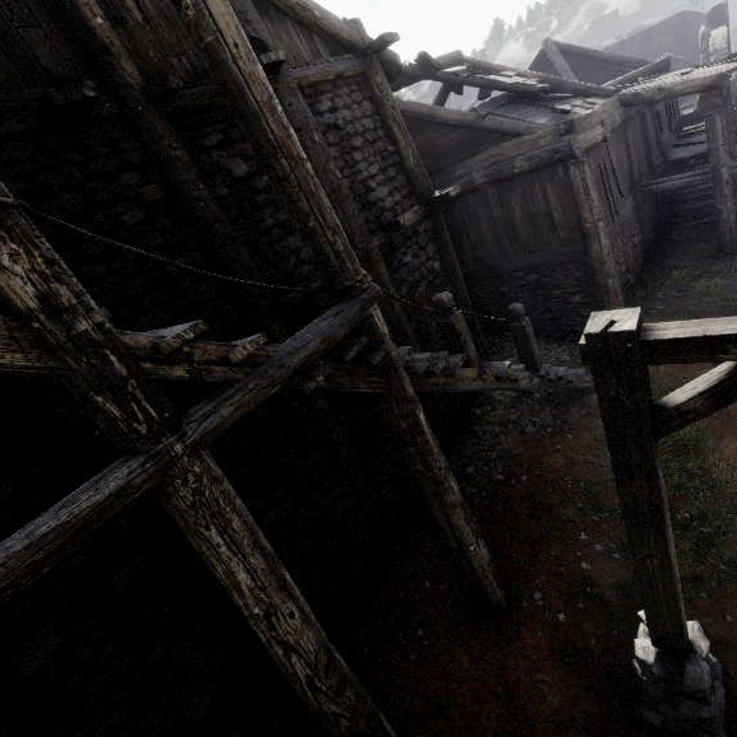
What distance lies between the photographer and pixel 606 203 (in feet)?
35.3

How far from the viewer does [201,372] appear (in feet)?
9.92

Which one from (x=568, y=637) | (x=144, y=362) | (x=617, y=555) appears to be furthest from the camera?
(x=617, y=555)

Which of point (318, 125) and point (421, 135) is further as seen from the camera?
point (421, 135)

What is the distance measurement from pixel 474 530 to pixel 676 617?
2.25 m

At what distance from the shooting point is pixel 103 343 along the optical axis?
2.53 meters

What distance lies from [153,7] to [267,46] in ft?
5.18

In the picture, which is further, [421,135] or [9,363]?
[421,135]

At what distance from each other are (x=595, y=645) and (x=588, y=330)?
4.92 m

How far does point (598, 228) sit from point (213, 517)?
10344 mm

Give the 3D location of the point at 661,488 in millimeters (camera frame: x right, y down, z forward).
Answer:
(2136, 867, 3002)

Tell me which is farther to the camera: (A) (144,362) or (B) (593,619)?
(B) (593,619)

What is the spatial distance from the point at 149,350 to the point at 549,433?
26.6ft

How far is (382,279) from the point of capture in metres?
7.42

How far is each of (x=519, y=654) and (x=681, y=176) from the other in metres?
14.5

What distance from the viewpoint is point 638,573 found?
11.7ft

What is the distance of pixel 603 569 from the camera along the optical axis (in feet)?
20.0

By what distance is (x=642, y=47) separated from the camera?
133 feet

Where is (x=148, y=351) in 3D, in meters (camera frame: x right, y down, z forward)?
(-1.50, -0.12, 2.78)

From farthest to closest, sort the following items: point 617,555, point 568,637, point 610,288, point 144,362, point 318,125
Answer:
point 610,288 → point 318,125 → point 617,555 → point 568,637 → point 144,362

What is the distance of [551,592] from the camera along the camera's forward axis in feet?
20.0

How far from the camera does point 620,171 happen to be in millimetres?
11923

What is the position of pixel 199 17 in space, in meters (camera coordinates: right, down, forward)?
(-1.33, -2.76, 3.11)
